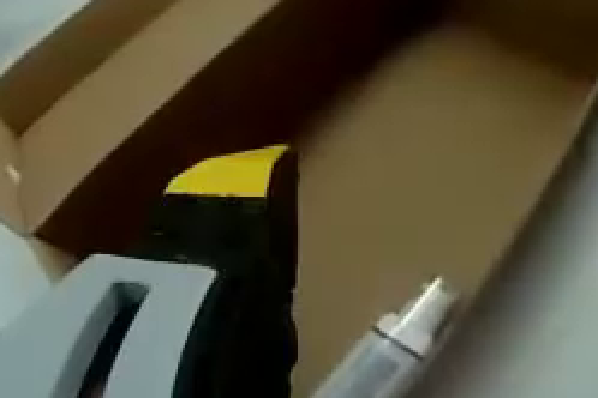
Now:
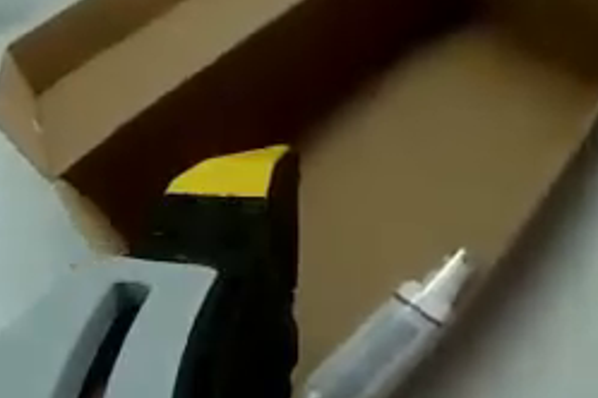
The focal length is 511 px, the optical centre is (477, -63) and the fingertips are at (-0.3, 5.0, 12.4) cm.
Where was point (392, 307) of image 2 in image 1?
[371, 340]
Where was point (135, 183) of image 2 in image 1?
[114, 223]
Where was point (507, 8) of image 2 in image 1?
[481, 4]
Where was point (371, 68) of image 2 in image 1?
[349, 72]
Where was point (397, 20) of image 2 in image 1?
[367, 24]
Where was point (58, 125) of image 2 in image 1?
[35, 172]
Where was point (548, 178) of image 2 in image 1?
[537, 187]
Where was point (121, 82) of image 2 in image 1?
[97, 116]
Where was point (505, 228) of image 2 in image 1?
[490, 247]
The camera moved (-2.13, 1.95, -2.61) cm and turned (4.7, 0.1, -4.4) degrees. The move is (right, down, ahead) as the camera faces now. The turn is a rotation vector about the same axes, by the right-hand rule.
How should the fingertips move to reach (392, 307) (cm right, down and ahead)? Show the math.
In image 1: (371, 340)
Lens distortion: too large to triangulate
Depth by eye: about 18.0 cm
Right of the camera: about -3.8 cm
Down from the camera: about 16.4 cm
From the fingertips = (right, down, depth) - fingertips = (-3.8, 16.4, 18.0) - (-0.3, 5.0, 12.4) = (-3.5, 11.4, 5.6) cm
Would closing now pinch that exact spot? no
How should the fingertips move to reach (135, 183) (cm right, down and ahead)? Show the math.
In image 1: (114, 223)
Lens distortion: too large to triangulate
Depth by eye: about 17.7 cm
Right of the camera: about -15.9 cm
Down from the camera: about 11.5 cm
From the fingertips = (right, down, depth) - fingertips = (-15.9, 11.5, 17.7) - (-0.3, 5.0, 12.4) = (-15.6, 6.5, 5.3) cm
Would closing now pinch that exact spot? no
